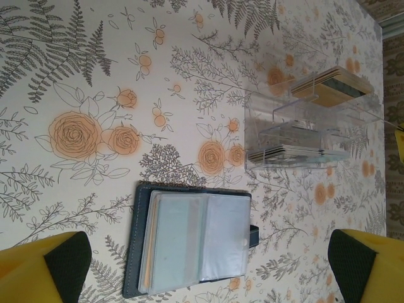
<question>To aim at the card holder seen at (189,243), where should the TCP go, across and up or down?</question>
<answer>That's 0.02 m left and 0.13 m down.</answer>
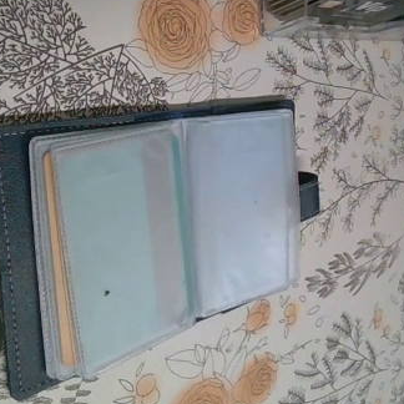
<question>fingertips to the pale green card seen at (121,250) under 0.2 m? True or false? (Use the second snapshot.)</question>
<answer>True</answer>
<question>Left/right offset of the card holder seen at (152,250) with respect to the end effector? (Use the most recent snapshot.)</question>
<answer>I'd say 0.03 m left.</answer>
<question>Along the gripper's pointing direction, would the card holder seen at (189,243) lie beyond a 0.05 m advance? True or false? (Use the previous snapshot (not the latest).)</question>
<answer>True</answer>
